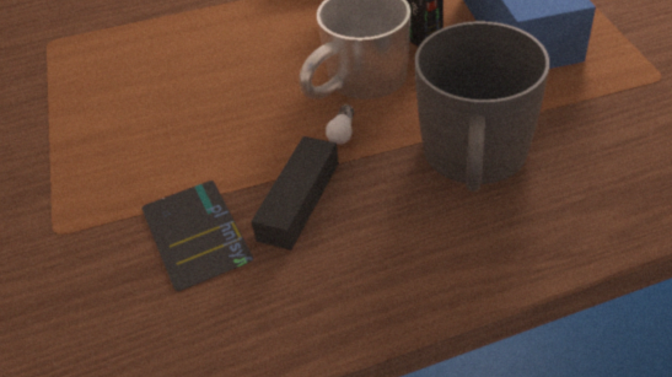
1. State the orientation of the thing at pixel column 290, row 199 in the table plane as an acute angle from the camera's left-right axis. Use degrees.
68
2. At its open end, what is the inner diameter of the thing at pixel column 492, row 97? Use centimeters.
8.4
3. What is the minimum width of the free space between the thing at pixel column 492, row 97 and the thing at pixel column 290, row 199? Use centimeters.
6.1
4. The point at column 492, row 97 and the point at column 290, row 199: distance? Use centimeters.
17.8
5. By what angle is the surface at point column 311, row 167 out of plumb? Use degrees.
90
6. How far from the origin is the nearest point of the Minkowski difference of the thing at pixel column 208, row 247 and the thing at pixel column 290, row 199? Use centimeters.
0.7
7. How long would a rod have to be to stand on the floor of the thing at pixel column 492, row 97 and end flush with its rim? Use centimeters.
7.3
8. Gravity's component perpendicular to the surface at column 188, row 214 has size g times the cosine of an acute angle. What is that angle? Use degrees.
0
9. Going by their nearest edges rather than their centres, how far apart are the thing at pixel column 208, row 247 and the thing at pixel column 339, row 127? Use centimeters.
8.9
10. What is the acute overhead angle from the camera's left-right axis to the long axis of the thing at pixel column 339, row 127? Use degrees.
74
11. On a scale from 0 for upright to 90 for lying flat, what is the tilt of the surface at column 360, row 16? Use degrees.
3
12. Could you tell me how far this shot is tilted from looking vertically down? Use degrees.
45
